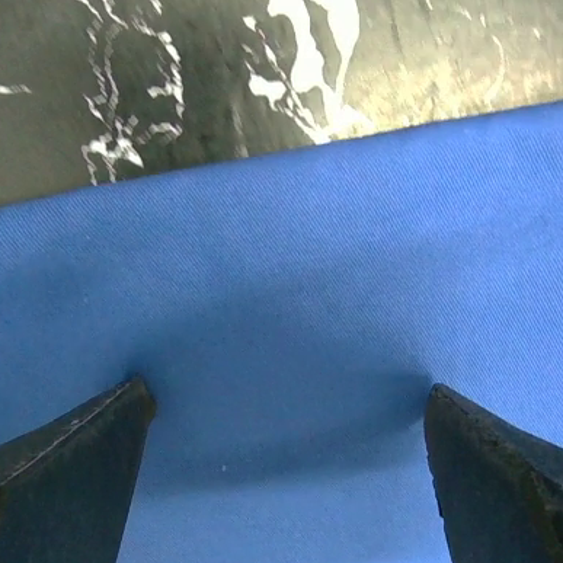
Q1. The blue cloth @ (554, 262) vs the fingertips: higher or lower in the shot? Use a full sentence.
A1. The blue cloth @ (554, 262) is higher in the shot.

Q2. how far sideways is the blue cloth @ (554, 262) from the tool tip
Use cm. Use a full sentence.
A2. Taken left-right from the claw, the blue cloth @ (554, 262) is located 6.8 centimetres right.

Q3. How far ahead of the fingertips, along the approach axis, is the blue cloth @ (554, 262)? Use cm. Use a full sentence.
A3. For the fingertips to be even with the blue cloth @ (554, 262), the arm must advance 2.0 centimetres.

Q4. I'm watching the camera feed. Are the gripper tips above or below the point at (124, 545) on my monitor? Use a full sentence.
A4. In the image, the gripper tips are above the point at (124, 545).

